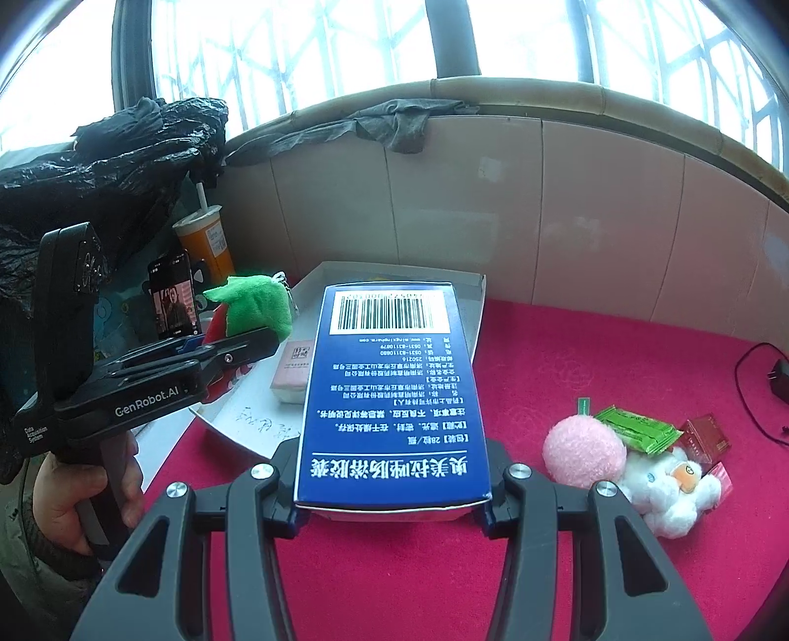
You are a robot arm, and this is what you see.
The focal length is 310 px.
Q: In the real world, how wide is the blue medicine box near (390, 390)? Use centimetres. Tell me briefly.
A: The blue medicine box near (390, 390) measures 4.9 centimetres across.
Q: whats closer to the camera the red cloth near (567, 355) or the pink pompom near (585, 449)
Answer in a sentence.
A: Of the red cloth near (567, 355) and the pink pompom near (585, 449), the lower depth value goes to the pink pompom.
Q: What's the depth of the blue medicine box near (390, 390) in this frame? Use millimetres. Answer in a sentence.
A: The estimated depth of the blue medicine box near (390, 390) from the camera is 84 millimetres.
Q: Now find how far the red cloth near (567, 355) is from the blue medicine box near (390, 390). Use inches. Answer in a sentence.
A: From the blue medicine box near (390, 390) to the red cloth near (567, 355) it is 12.0 inches.
